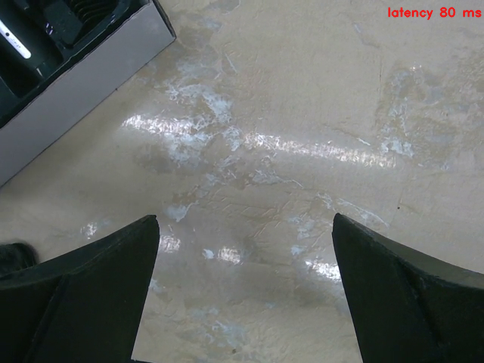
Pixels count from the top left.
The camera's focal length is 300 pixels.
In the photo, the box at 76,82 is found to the left of the gripper.
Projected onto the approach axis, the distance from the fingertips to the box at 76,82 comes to 12 centimetres.
